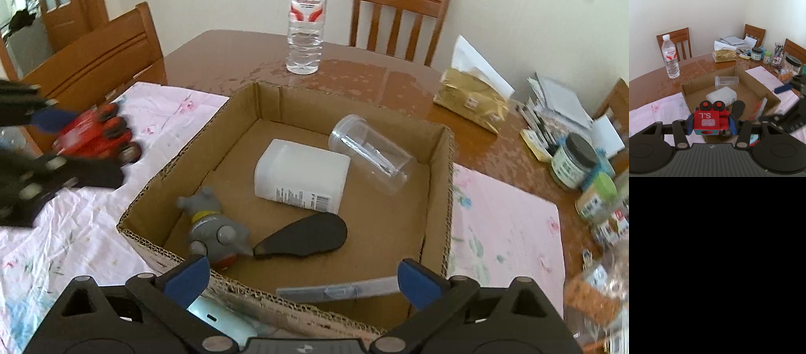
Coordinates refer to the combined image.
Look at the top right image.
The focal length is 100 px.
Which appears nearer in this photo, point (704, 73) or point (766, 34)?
point (704, 73)

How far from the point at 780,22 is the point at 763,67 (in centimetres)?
90.1

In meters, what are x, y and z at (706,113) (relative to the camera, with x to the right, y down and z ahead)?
(-0.014, 0.034, 0.134)

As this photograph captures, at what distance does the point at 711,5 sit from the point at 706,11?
12.1 cm

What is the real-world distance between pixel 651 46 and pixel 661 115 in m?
1.031

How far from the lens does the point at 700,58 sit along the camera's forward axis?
2.107ft

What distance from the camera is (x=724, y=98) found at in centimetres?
31.3

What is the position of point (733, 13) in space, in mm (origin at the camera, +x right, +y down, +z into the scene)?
(254, -1118, 1197)

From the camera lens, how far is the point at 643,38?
0.818 m

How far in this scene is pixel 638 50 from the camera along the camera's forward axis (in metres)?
0.861

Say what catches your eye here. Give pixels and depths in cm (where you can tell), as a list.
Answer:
- red toy train (711,118): 13.0 cm
- tissue pack (724,55): 57.1 cm
- water bottle (670,57)
- wooden table (649,83): 46.0 cm
- pink cloth (656,109): 33.3 cm
- open cardboard box (691,85): 36.8 cm

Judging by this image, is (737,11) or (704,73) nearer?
(704,73)

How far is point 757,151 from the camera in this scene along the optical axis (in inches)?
1.98

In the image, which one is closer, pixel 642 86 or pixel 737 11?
pixel 642 86

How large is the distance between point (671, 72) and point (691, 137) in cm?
33.0

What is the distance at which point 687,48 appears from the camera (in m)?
1.166

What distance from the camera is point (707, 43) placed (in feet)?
4.369

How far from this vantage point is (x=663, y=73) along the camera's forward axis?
521mm
